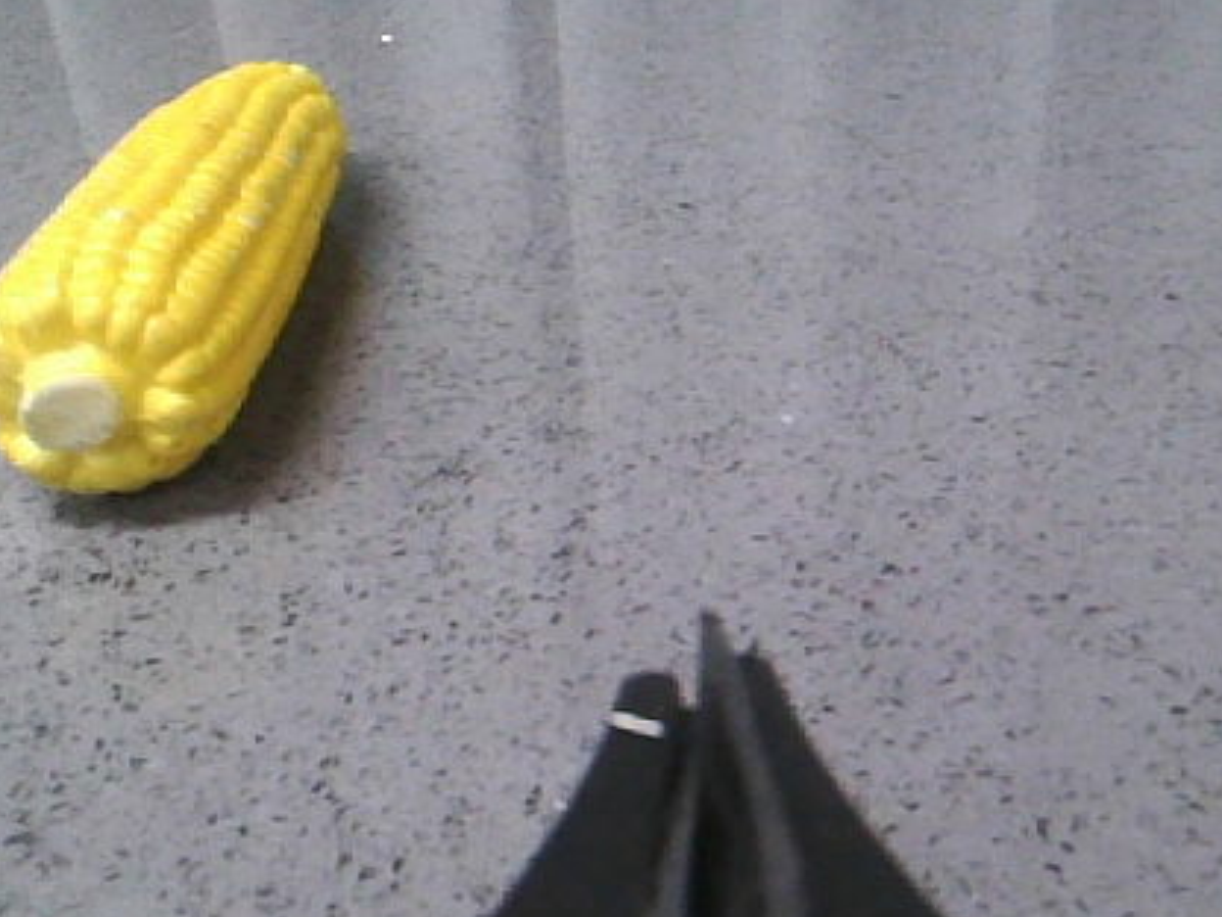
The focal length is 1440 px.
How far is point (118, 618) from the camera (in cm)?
24.5
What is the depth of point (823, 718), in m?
0.22
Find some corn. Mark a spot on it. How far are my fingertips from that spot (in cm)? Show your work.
Where the fingertips would meet: pixel (716, 777), depth ~ 11.7 cm
Corn: pixel (154, 283), depth ~ 25.7 cm
Ahead = object depth - fingertip depth = 25.7 - 11.7 = 14.0 cm
Right of the fingertips ~ -9.6 cm
Down from the fingertips ~ -4.9 cm
Straight-line distance = sqrt(ahead**2 + right**2 + down**2) = sqrt(14.0**2 + (-9.6)**2 + (-4.9)**2) = 17.7 cm
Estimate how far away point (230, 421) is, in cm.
27.3
